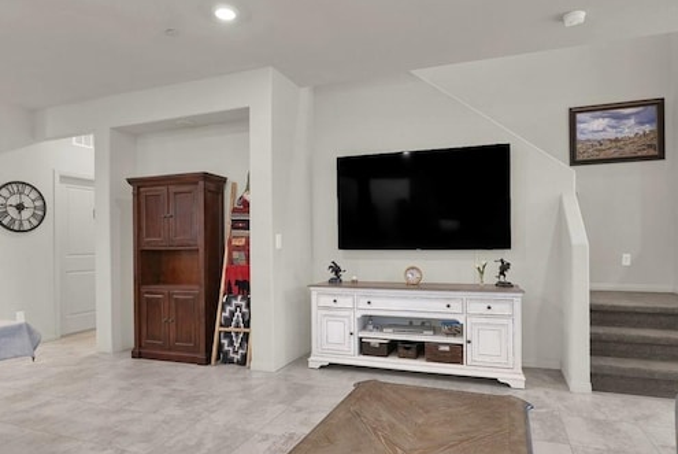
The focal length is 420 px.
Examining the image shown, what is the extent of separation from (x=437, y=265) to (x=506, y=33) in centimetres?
207

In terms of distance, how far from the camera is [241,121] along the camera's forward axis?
4.46 m

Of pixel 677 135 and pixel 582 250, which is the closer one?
pixel 582 250

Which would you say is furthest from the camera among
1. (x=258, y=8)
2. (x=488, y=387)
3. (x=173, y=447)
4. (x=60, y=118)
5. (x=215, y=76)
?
(x=60, y=118)

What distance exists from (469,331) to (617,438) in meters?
1.22

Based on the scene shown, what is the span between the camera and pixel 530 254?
12.6 feet

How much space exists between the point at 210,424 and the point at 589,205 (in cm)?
426

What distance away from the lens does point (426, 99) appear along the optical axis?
165 inches

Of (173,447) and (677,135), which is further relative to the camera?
(677,135)

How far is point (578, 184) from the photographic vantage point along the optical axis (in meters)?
4.59

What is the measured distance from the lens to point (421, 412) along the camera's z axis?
1.74 m

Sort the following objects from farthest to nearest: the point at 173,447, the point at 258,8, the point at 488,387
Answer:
the point at 488,387 > the point at 258,8 > the point at 173,447

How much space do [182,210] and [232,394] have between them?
6.29 feet

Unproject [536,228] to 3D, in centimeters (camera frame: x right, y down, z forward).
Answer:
(181, 1, 383)

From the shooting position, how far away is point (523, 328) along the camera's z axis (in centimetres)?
385

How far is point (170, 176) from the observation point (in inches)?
164

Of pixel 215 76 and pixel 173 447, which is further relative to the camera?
pixel 215 76

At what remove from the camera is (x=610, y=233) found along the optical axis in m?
4.42

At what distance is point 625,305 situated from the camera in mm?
3595

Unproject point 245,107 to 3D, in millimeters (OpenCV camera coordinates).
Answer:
(-872, -1113, 3913)

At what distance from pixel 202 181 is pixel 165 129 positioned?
103cm

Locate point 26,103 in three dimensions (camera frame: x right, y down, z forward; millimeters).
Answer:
(-3513, -1384, 4708)

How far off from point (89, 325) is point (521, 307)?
5.46m
